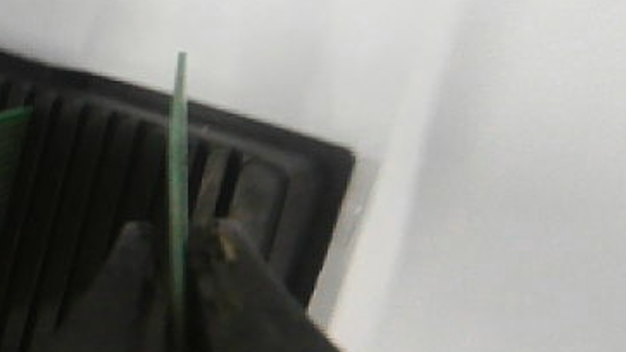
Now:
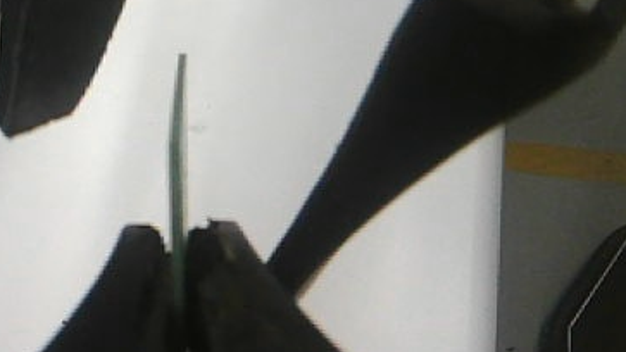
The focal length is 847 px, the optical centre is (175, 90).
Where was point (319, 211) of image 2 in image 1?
moved
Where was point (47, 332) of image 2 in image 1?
out of view
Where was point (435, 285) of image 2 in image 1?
out of view
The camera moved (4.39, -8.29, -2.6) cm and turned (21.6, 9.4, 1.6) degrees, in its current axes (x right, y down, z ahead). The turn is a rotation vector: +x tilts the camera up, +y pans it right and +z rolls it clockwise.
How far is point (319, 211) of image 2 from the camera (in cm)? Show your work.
In image 1: it moved, so can't triangulate
Depth ≈ 13.6 cm
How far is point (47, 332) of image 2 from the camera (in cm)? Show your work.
In image 1: out of view, so can't triangulate
Depth ≈ 31.6 cm
